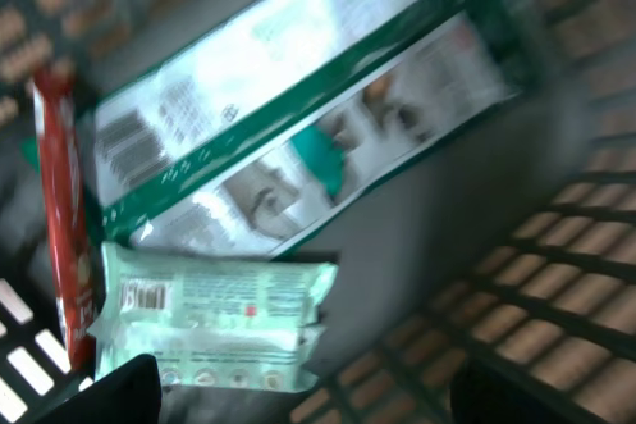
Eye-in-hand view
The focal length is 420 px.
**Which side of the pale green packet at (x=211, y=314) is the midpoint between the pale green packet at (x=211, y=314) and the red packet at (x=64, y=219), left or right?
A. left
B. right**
A. left

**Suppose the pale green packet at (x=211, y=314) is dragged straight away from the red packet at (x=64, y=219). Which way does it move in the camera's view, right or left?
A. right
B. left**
A. right

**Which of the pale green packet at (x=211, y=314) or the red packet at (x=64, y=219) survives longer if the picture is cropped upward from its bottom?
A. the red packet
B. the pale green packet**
A. the red packet

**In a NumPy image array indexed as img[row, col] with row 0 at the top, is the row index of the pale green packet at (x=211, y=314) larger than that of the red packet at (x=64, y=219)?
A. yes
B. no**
A. yes

